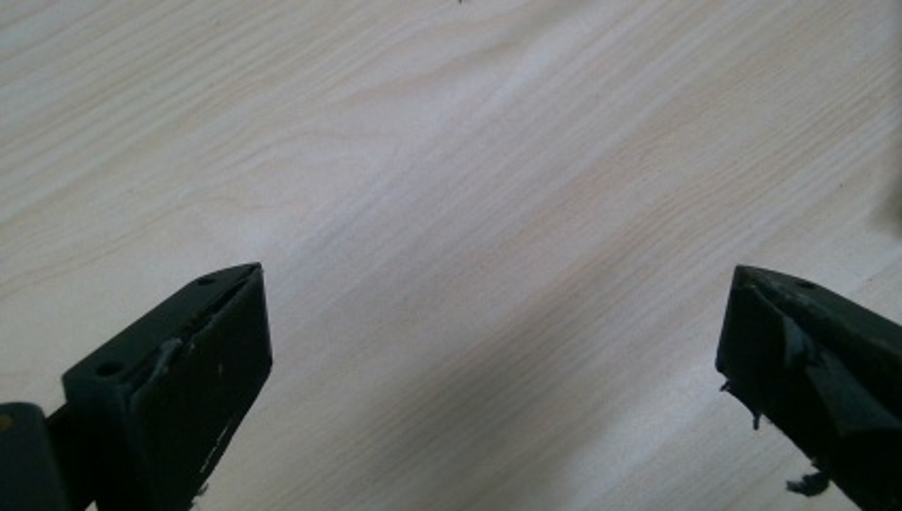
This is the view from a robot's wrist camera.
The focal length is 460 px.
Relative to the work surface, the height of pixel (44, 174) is 0 mm.
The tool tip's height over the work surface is 34 mm.
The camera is 145 mm above the work surface.
